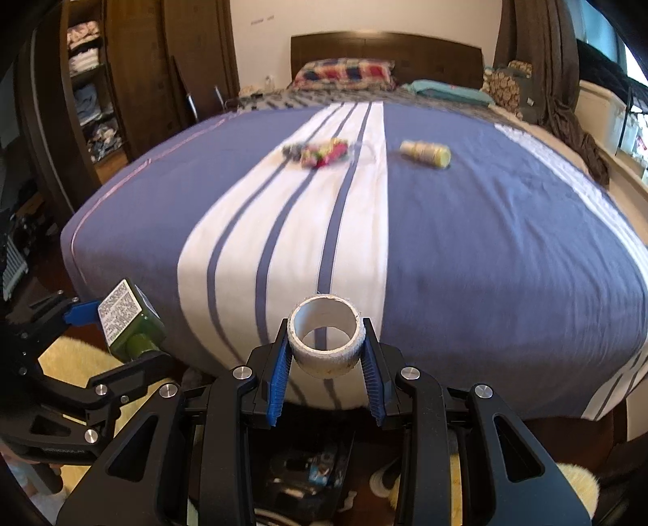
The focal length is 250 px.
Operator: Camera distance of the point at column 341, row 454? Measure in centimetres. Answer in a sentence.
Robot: I'd say 44.3 centimeters.
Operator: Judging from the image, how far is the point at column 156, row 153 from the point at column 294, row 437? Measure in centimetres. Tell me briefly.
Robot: About 85.0 centimeters apart.
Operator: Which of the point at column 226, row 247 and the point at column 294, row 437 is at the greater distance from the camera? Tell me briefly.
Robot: Looks like the point at column 294, row 437.
